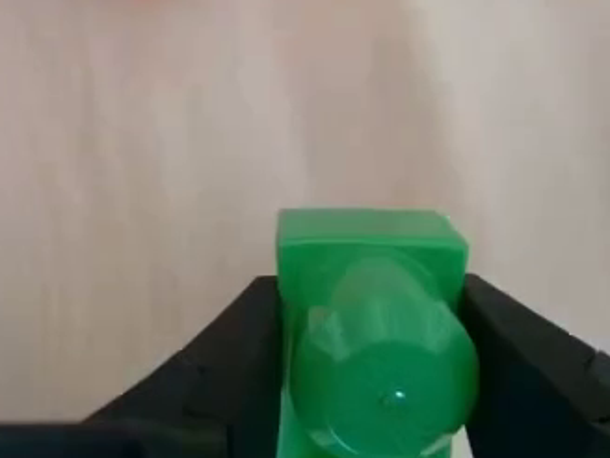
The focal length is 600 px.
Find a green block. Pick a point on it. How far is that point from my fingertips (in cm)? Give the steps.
Where the fingertips would meet: pixel (362, 299), depth ≈ 10.9 cm
Green block: pixel (374, 345), depth ≈ 7.7 cm
Ahead = object depth - fingertip depth = 7.7 - 10.9 = -3.2 cm
Right of the fingertips ≈ -0.1 cm
Down from the fingertips ≈ 0.1 cm
Straight-line distance = √(ahead² + right² + down²) = √((-3.2)² + (-0.1)² + 0.1²) = 3.2 cm
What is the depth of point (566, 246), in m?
0.204
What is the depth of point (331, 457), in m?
0.091
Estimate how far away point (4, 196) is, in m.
0.186
